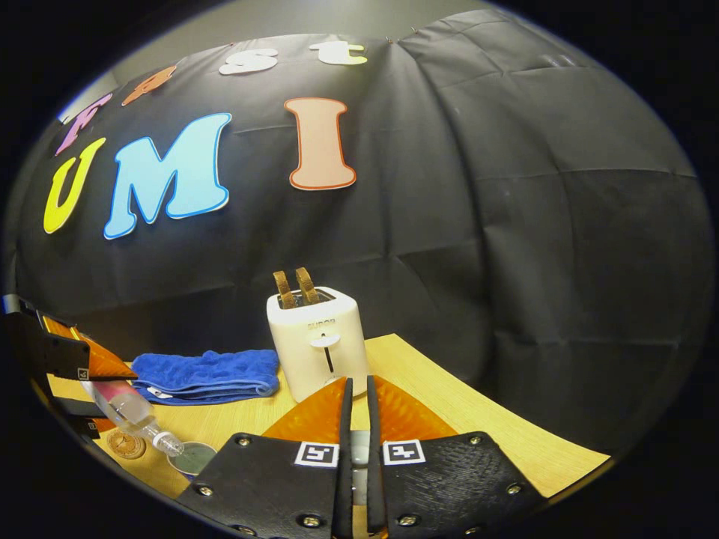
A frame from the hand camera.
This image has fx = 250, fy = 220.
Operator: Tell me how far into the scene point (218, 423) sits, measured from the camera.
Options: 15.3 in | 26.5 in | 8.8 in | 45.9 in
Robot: 8.8 in
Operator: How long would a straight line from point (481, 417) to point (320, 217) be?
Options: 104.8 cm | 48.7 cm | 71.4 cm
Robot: 48.7 cm
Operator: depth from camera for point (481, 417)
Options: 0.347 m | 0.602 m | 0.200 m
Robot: 0.200 m
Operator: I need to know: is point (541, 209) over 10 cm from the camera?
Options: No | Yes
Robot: Yes
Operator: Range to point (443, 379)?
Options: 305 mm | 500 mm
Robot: 305 mm
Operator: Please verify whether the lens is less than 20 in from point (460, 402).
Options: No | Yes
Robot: Yes
